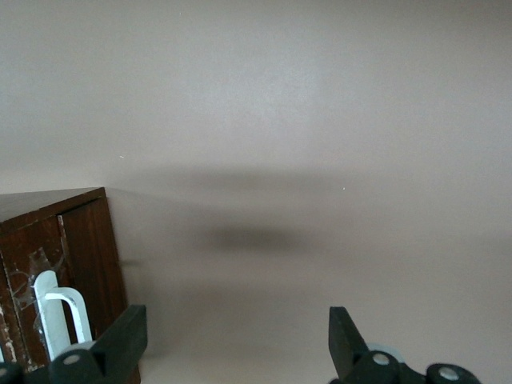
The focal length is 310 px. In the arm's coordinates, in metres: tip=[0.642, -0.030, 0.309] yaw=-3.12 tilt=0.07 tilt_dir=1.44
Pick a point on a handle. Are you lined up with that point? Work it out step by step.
Handle: pixel (60, 321)
Where the gripper would land: (251, 183)
Gap right in the picture ≈ -0.207 m
Gap up in the picture ≈ -0.118 m
Picture right, in the arm's axes = (cos(yaw), sin(yaw)) = (cos(-3.12), sin(-3.12)) = (-1.000, -0.022)
Picture up, in the arm's axes = (-sin(yaw), cos(yaw)) = (0.022, -1.000)
Move = gap right × picture right + gap up × picture up = -0.207 × (-1.000, -0.022) + (-0.118) × (0.022, -1.000) = (0.204, 0.123) m
Goal = tip + move = (0.642, -0.030) + (0.204, 0.123) = (0.846, 0.093) m
Length of the move = √(0.204² + 0.123²) = 0.238 m
Lined up (within 0.02 m)? 0.238 ≥ 0.02, so no
